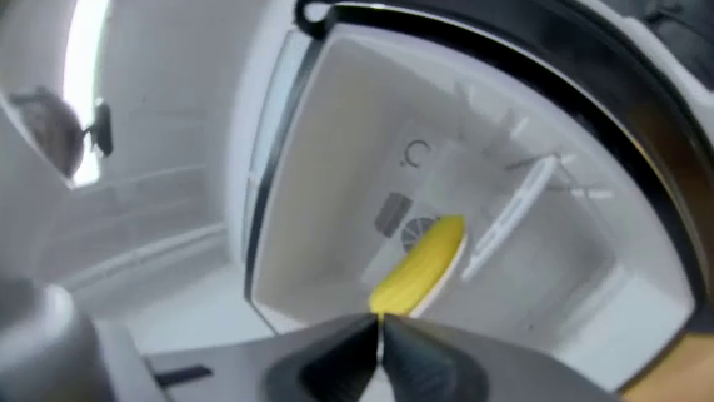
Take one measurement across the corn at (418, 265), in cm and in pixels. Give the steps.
True span ≈ 4.6 cm
Opposite edges: (407, 255), (438, 283)
Apparent span = √((438 - 407)² + (283 - 255)²) = 42 px
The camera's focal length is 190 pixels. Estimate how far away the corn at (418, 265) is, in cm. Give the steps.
Depth = focal length · true span / apparent span = 190 · 4.6 / 42 = 20.8 cm
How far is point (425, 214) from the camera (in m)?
0.317
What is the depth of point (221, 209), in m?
1.624
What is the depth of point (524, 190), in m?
0.128
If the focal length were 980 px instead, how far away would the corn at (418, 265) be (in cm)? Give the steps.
Depth = focal length · true span / apparent span = 980 · 4.6 / 42 = 107.3 cm
